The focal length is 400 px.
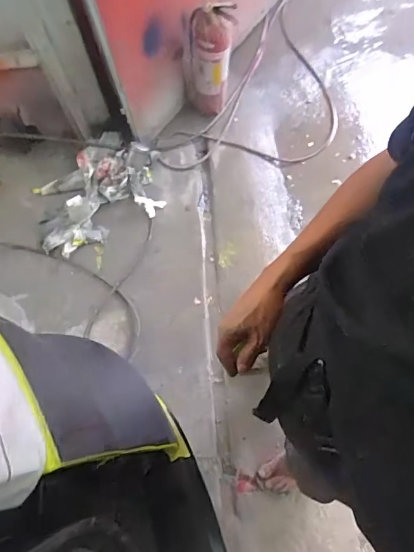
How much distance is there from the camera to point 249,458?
1.256 meters

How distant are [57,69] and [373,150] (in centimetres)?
124.0

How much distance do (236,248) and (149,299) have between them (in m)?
0.368

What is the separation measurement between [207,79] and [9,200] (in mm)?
853

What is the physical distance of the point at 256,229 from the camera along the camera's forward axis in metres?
1.517

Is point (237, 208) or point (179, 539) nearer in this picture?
point (179, 539)

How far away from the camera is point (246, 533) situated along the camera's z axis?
1199 millimetres

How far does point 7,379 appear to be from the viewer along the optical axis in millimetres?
227

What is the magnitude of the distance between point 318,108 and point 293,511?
146.9 cm

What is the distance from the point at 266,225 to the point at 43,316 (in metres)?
0.853

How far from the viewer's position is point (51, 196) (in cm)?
152.1

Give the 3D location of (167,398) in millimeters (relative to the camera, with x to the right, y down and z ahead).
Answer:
(-124, 387, 1324)

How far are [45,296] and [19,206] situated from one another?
396mm

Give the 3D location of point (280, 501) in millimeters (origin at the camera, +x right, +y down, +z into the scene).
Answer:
(224, 671, 1253)

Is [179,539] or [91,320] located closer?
[179,539]

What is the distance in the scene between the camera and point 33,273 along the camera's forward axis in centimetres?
149.5

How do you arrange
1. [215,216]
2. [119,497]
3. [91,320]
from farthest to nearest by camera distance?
[215,216] → [91,320] → [119,497]

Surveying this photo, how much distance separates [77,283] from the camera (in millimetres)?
1434

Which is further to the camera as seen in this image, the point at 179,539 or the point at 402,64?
the point at 402,64

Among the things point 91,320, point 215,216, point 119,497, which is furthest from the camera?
point 215,216

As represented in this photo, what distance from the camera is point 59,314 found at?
1339 mm

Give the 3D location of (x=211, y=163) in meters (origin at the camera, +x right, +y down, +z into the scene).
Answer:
(0.019, -0.456, 1.560)

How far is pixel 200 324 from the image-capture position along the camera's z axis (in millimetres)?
1421
